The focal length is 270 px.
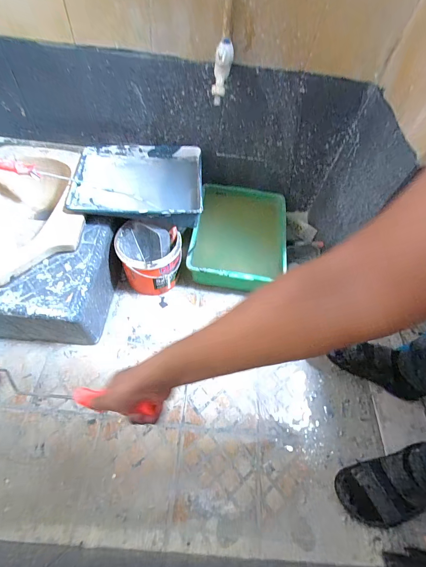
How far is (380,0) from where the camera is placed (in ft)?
2.273

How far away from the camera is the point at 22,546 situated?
0.546 metres

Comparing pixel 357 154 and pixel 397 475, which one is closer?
pixel 397 475

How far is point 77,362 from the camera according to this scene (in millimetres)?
771

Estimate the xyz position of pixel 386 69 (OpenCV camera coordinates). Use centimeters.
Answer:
(42.8, -53.3, 69.2)

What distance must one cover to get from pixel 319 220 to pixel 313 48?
0.510 meters

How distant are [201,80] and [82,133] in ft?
1.438

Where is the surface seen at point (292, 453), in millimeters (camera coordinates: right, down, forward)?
(200, 432, 707)

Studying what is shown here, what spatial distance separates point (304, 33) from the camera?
0.686m

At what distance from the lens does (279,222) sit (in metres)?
1.060

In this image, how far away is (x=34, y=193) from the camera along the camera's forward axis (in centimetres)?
90.4

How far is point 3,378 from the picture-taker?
0.709 metres

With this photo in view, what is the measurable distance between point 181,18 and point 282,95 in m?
0.339

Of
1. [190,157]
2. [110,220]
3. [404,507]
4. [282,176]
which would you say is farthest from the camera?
[282,176]

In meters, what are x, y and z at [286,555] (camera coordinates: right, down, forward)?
(0.155, 0.582, 0.597)

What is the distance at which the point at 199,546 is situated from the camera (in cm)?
59.4

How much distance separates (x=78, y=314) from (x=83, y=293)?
0.055 metres

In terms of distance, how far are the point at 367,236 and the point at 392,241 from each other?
2.6cm

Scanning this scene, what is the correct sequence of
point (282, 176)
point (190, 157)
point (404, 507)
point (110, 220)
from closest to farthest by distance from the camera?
point (404, 507), point (110, 220), point (190, 157), point (282, 176)

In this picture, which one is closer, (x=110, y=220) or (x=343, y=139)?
(x=110, y=220)

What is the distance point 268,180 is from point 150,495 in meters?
1.019

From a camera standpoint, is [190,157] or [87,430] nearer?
[87,430]

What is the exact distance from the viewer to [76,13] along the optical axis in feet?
2.466
